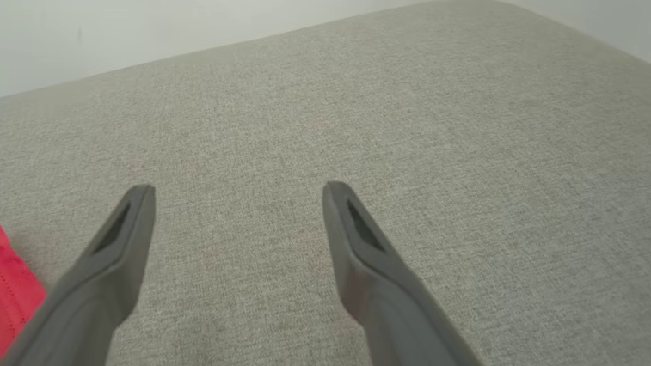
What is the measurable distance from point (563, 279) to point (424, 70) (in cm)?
17.6

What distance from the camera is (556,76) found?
0.989ft

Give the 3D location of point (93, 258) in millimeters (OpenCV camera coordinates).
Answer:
(-46, 15, 79)

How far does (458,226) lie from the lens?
20.1 centimetres

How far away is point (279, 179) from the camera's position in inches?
8.91

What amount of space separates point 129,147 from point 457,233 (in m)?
0.194

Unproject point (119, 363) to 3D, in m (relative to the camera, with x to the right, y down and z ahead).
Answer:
(-0.079, 0.071, 0.157)

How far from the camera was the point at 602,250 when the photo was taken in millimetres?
192

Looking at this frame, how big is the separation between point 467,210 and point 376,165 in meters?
0.049

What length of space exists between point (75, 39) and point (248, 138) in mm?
394

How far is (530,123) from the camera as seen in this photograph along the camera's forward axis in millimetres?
258

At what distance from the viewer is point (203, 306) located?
0.174 m

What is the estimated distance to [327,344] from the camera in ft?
0.540

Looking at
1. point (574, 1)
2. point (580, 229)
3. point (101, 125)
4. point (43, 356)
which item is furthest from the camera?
point (574, 1)

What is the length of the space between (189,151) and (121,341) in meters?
0.118

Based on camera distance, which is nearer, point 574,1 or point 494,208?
point 494,208

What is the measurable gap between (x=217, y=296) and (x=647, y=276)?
0.168 m

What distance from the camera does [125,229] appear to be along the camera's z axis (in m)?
0.087

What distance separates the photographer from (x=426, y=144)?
244mm

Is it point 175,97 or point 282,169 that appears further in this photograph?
point 175,97

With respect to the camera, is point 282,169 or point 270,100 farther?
point 270,100

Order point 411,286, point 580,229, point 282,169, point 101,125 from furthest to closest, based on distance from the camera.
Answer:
point 101,125 > point 282,169 > point 580,229 > point 411,286

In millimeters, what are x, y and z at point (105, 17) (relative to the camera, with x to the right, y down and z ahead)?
(-277, -210, 484)
